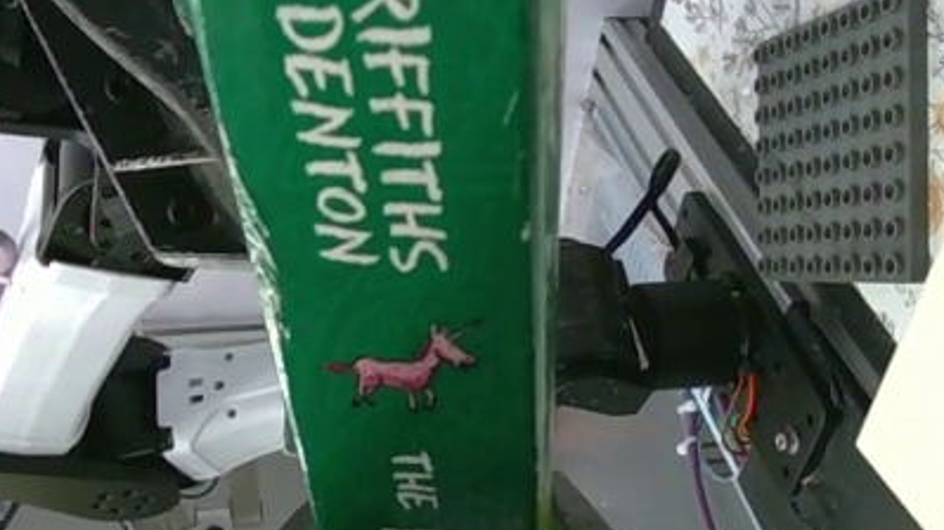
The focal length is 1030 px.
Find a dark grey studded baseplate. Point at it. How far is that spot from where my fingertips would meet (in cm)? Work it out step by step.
Where the fingertips would meet: at (451, 476), depth ≈ 14.9 cm
Dark grey studded baseplate: at (841, 88), depth ≈ 47.1 cm
Ahead = object depth - fingertip depth = 47.1 - 14.9 = 32.2 cm
Right of the fingertips ≈ 17.8 cm
Down from the fingertips ≈ -13.9 cm
Total distance = sqrt(ahead^2 + right^2 + down^2) = sqrt(32.2^2 + 17.8^2 + (-13.9)^2) = 39.3 cm
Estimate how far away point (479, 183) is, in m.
0.068
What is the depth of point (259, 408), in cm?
55.4
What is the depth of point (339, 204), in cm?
7.0
